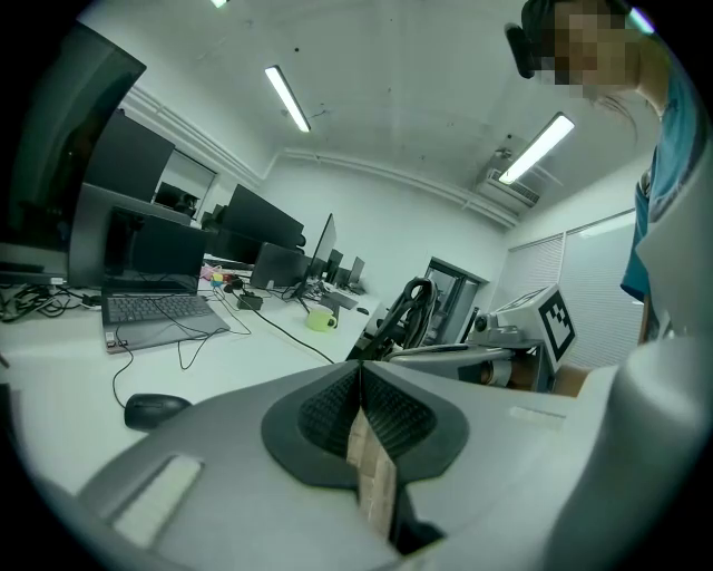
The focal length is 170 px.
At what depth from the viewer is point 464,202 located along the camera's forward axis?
2.36m

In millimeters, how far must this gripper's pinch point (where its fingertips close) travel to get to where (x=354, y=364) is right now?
13

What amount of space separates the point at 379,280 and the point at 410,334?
6.085ft

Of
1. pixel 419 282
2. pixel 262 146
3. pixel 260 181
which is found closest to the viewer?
pixel 419 282

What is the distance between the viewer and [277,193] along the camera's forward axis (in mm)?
3027

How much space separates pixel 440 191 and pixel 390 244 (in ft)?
4.10

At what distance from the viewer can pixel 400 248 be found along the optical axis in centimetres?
275.0

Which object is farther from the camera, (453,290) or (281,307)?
(453,290)

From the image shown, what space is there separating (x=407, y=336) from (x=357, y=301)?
0.67 metres

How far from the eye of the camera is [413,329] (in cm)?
98.5

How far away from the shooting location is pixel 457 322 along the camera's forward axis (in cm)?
288.8

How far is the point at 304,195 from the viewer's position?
2.96m

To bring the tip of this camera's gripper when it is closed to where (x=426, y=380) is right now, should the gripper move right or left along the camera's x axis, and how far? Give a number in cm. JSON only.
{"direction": "right", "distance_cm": 2.8}

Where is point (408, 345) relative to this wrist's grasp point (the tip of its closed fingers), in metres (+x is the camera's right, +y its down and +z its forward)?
(0.301, 0.331, 0.873)

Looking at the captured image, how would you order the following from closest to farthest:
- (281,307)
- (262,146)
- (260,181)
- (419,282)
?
(281,307) < (419,282) < (262,146) < (260,181)

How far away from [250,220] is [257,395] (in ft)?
3.08

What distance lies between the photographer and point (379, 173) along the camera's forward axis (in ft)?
8.51

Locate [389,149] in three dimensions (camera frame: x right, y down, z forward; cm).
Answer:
(56.5, -242.9, 257.5)

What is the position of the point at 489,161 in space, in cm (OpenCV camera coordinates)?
(203.8, -189.7, 186.8)

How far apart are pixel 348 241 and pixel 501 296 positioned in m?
2.67

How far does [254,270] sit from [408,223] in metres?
2.58

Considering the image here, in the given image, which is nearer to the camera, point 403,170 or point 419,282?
point 419,282

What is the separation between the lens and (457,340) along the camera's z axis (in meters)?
2.87

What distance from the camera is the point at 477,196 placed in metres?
2.23

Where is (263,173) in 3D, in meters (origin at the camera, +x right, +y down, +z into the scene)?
(-1.958, -2.268, 2.845)

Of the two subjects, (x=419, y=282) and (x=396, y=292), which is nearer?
(x=419, y=282)

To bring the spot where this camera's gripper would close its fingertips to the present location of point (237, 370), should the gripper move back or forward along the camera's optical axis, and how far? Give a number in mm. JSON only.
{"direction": "forward", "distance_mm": 174}
